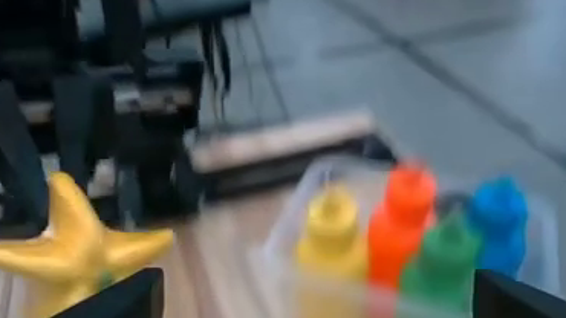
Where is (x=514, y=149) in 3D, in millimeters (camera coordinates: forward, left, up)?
(2303, -1062, 42)

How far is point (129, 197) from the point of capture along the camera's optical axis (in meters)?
0.73

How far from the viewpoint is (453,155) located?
227.3 cm

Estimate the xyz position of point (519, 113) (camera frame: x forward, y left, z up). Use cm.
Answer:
(255.2, -119.3, 22.4)

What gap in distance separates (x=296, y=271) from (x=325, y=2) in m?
3.77

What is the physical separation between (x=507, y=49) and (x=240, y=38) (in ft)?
5.56

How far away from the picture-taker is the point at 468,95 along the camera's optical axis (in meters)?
2.72

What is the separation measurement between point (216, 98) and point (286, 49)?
166.8 centimetres

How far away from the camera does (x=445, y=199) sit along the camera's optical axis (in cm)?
53.3

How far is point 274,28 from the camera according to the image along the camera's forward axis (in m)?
3.55

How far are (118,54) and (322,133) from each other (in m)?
0.40

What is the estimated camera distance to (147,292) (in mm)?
91

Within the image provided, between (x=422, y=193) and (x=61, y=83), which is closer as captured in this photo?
(x=61, y=83)

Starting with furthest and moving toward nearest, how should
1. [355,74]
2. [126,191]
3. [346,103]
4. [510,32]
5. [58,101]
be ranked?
[510,32] > [355,74] > [346,103] > [126,191] > [58,101]

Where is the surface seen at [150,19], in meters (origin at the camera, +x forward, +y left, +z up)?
(1.074, 0.281, 0.295)

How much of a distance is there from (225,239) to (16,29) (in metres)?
0.48

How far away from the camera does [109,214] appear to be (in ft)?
2.34

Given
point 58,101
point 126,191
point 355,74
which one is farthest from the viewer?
point 355,74

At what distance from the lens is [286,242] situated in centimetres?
48.3

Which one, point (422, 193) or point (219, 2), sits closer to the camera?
point (422, 193)

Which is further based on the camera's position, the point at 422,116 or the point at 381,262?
the point at 422,116

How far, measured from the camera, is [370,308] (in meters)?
0.42

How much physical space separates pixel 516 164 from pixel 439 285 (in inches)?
78.39
